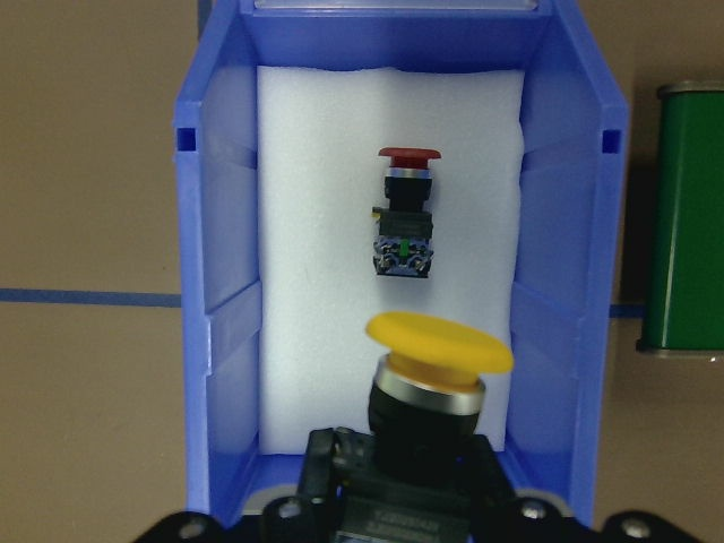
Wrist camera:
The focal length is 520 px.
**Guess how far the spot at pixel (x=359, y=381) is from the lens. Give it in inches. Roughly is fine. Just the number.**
14

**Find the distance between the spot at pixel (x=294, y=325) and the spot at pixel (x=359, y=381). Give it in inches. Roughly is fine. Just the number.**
2

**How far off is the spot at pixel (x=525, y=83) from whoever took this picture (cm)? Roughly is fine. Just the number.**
33

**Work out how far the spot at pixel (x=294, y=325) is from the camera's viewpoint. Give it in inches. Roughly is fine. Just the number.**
14

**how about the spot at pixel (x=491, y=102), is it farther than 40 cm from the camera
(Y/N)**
N

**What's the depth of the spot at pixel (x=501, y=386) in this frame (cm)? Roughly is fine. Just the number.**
36

